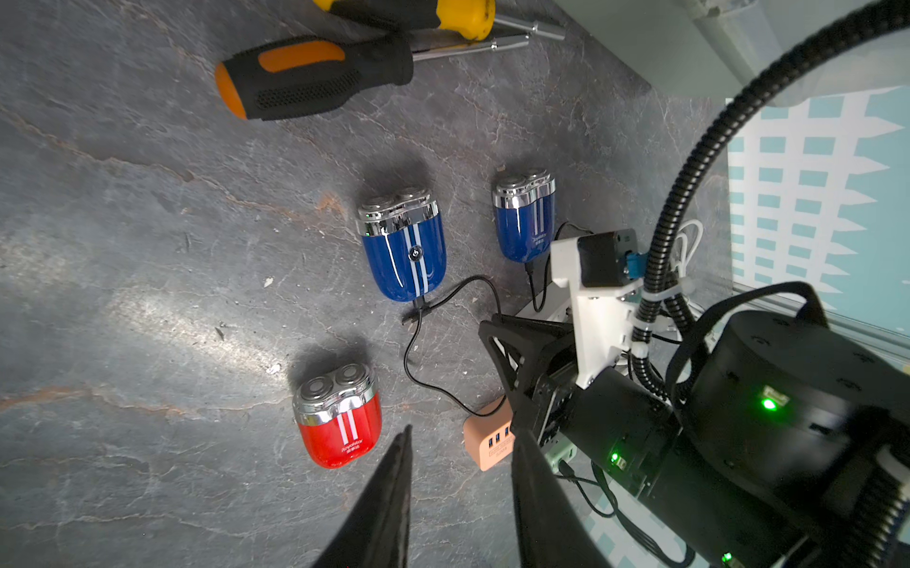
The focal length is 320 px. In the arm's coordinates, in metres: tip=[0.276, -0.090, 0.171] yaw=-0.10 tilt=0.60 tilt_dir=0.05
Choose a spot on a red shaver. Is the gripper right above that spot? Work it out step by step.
Red shaver: pixel (339, 418)
Where the gripper would land: (329, 279)
Offset right in the picture ≈ -0.014 m, after correcting for the viewing angle (in raw pixels, the point is right of the landing spot)
Offset up in the picture ≈ -0.083 m
Picture right, in the arm's axes = (cos(yaw), sin(yaw)) = (cos(-0.10), sin(-0.10)) = (0.995, -0.100)
Picture up, in the arm's axes = (-sin(yaw), cos(yaw)) = (0.100, 0.995)
Move = offset right · picture right + offset up · picture up = -0.014 · (0.995, -0.100) + (-0.083) · (0.100, 0.995) = (-0.022, -0.081) m
Goal = tip + move = (0.276, -0.090) + (-0.022, -0.081) = (0.254, -0.171) m
Length of the move = √((-0.022)² + (-0.081)²) = 0.084 m
Lined up (within 0.02 m)? 0.084 ≥ 0.02, so no
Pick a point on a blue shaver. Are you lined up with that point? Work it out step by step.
Blue shaver: pixel (404, 251)
Where the gripper would land: (329, 279)
Offset right in the picture ≈ 0.041 m
Offset up in the picture ≈ 0.019 m
Picture right, in the arm's axes = (cos(yaw), sin(yaw)) = (cos(-0.10), sin(-0.10)) = (0.995, -0.100)
Picture up, in the arm's axes = (-sin(yaw), cos(yaw)) = (0.100, 0.995)
Move = offset right · picture right + offset up · picture up = 0.041 · (0.995, -0.100) + 0.019 · (0.100, 0.995) = (0.043, 0.015) m
Goal = tip + move = (0.276, -0.090) + (0.043, 0.015) = (0.319, -0.075) m
Length of the move = √(0.043² + 0.015²) = 0.046 m
Lined up (within 0.02 m)? 0.046 ≥ 0.02, so no
